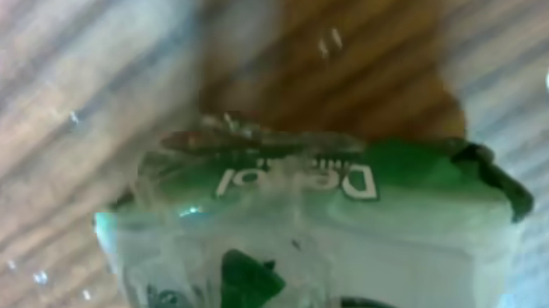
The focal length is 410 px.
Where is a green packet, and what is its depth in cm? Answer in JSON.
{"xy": [311, 248], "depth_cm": 5.5}
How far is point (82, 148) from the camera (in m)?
0.072
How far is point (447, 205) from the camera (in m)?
0.054
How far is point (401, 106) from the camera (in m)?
0.069
